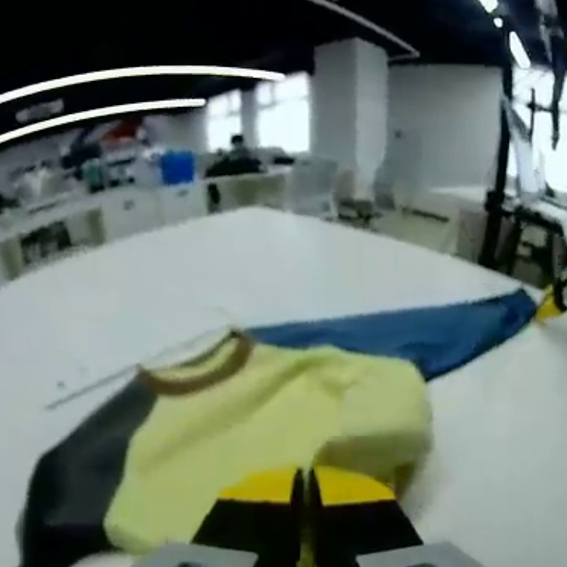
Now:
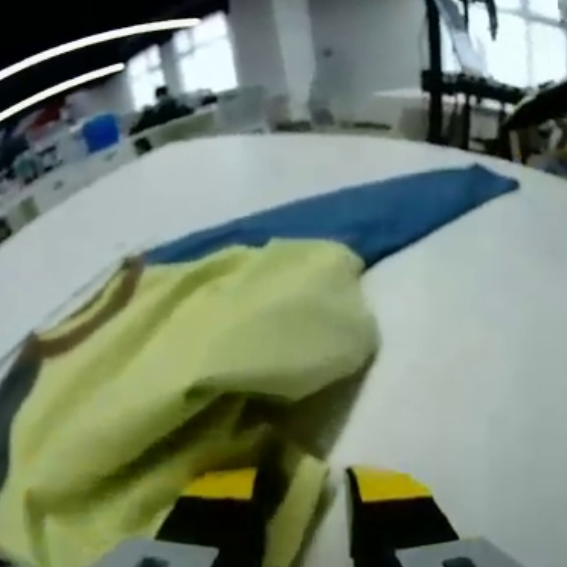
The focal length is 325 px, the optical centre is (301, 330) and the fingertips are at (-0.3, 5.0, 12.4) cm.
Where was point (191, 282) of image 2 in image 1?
[295, 368]
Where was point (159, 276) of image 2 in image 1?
[268, 355]
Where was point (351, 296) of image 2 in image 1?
[415, 402]
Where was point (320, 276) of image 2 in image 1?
[393, 386]
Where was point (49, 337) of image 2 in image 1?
[162, 377]
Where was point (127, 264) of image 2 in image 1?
[235, 334]
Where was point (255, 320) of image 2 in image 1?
[344, 413]
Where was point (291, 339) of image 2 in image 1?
[370, 430]
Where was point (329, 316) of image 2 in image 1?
[399, 416]
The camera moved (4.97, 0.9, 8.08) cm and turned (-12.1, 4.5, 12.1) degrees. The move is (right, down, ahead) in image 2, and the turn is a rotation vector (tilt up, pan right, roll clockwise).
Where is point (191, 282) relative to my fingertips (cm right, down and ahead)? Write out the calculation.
Same point in image 1: (295, 368)
Lens distortion: too large to triangulate
Depth ~ 21.9 cm
Right of the camera ~ -7.8 cm
Down from the camera ~ -3.4 cm
Offset = (right, down, depth) - fingertips = (-7.8, -3.4, 21.9) - (-0.3, 5.0, 12.4) = (-7.5, -8.4, 9.5) cm
Between the fingers? no
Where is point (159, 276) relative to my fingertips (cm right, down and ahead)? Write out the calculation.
Same point in image 1: (268, 355)
Lens distortion: too large to triangulate
Depth ~ 22.9 cm
Right of the camera ~ -10.9 cm
Down from the camera ~ -4.1 cm
Offset = (right, down, depth) - fingertips = (-10.9, -4.1, 22.9) - (-0.3, 5.0, 12.4) = (-10.6, -9.1, 10.5) cm
Between the fingers? no
